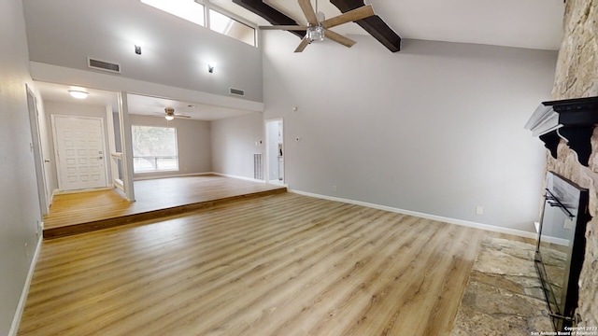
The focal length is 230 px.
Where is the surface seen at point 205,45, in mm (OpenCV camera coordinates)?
(-2268, -2967, 5574)

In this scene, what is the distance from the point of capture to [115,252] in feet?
9.34

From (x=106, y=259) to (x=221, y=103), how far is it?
4298 mm

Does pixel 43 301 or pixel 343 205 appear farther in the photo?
pixel 343 205

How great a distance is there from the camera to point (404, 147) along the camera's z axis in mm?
4461

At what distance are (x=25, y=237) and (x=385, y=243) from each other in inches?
157

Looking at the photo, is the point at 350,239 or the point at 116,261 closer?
the point at 116,261

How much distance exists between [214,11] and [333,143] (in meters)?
4.49

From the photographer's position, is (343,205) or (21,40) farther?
(343,205)

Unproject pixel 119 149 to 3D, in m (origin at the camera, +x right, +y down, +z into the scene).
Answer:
(-5.50, -0.56, 7.05)

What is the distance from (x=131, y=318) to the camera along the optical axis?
1772mm

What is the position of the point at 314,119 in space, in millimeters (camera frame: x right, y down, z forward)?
(386, -1230, 5785)

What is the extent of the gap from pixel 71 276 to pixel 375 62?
5541mm

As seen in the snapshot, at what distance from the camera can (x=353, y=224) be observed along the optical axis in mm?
3949

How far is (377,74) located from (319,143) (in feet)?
6.55

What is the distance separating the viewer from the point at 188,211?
15.1 feet

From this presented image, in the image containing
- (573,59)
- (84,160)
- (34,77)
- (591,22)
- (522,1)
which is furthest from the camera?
(84,160)

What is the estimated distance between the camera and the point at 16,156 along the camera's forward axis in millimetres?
2209

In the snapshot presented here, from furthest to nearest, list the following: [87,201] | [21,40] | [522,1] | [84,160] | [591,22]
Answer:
[84,160] → [87,201] → [21,40] → [522,1] → [591,22]

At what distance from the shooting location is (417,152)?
14.2 feet

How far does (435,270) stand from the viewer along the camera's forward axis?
2.53 meters

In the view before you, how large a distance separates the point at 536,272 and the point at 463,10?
2.97 metres

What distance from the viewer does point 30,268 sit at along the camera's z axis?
7.45ft
